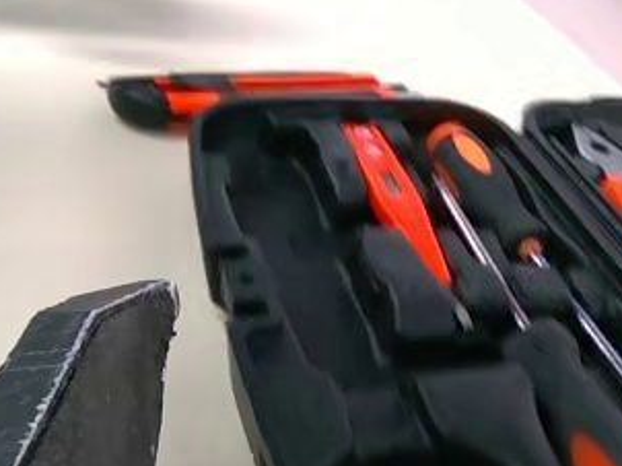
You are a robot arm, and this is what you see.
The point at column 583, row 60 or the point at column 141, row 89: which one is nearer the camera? point at column 141, row 89
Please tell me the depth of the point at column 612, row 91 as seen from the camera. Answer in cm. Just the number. 49.8
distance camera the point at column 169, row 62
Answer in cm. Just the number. 43.0
